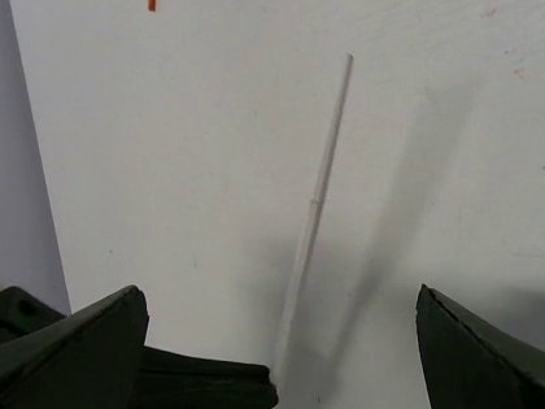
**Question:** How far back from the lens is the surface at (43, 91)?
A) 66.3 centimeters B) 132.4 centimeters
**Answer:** A)

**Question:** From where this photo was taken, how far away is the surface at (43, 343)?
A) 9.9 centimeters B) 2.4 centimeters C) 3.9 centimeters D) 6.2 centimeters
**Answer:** A)

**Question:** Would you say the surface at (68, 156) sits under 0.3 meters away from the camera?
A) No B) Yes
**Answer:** A)

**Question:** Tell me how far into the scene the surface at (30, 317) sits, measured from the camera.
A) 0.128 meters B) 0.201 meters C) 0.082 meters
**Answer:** B)

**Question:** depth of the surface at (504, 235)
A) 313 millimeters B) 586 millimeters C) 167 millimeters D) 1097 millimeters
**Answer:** C)

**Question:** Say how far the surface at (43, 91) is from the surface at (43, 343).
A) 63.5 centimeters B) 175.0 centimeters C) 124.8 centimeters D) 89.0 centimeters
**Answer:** A)

